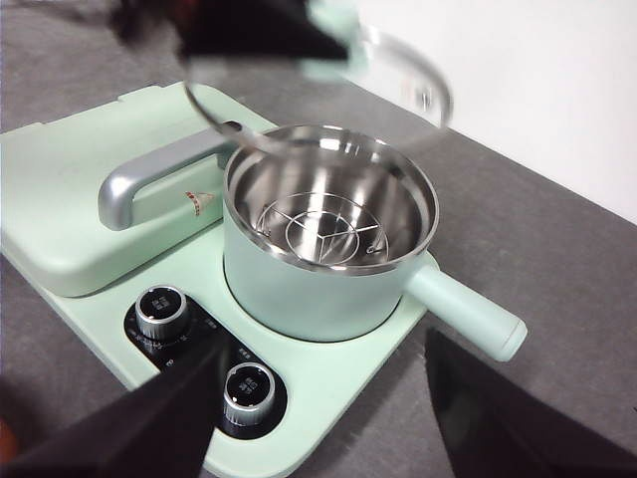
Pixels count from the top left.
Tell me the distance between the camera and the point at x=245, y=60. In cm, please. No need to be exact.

24

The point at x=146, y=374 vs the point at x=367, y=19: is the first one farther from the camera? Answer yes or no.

no

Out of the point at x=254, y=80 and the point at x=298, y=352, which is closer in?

point at x=298, y=352

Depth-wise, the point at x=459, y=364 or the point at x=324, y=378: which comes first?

point at x=459, y=364

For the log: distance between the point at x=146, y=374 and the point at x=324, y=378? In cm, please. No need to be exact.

12

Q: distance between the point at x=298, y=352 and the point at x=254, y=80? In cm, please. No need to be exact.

51

